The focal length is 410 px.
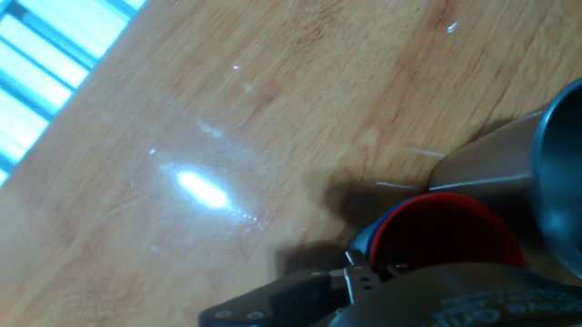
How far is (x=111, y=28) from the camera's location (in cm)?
29.3

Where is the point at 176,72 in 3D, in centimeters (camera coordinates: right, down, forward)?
(-8.5, -6.6, 29.4)

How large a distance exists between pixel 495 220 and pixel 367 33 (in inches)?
7.01

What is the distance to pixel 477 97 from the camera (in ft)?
1.019

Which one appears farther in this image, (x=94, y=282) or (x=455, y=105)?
(x=455, y=105)

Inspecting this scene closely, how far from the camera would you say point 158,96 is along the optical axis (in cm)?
29.2

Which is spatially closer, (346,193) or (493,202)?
(493,202)

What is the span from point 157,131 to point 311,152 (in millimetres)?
110

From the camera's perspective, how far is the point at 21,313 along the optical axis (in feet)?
0.906

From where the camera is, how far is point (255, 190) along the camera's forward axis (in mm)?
293

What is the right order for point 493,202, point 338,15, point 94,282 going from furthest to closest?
point 338,15, point 94,282, point 493,202

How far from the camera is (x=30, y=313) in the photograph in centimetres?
27.7

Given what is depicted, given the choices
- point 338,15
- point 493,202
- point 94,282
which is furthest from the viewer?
point 338,15

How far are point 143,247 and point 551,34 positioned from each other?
1.126 ft

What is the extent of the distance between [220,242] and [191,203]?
0.034 meters

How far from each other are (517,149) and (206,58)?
21.0 centimetres

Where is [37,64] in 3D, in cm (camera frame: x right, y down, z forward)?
(-18.1, -7.1, 28.8)

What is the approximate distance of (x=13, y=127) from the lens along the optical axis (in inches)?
11.20

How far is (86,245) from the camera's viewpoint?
0.925ft

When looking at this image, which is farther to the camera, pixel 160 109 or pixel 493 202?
pixel 160 109

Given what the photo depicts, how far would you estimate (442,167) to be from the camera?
0.923 ft

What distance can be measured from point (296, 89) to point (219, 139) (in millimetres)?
66

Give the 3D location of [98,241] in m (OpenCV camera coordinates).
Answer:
(-0.136, 0.052, 0.283)
